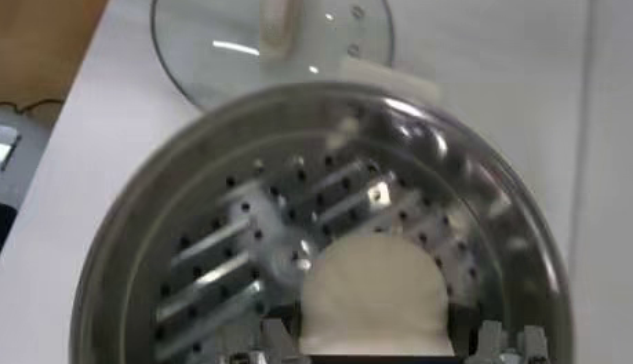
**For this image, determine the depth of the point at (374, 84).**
The camera sees the point at (374, 84) at a depth of 33.9 cm.

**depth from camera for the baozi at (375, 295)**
The distance from the camera to the baozi at (375, 295) is 22.6 cm.

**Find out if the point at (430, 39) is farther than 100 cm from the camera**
nope

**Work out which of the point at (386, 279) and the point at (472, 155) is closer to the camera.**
Of the point at (386, 279) and the point at (472, 155), the shallower in depth is the point at (386, 279).

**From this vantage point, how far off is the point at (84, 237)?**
The point at (84, 237) lies at roughly 47.2 cm from the camera.

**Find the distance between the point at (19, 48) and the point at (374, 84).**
The point at (19, 48) and the point at (374, 84) sit about 133.2 cm from each other.

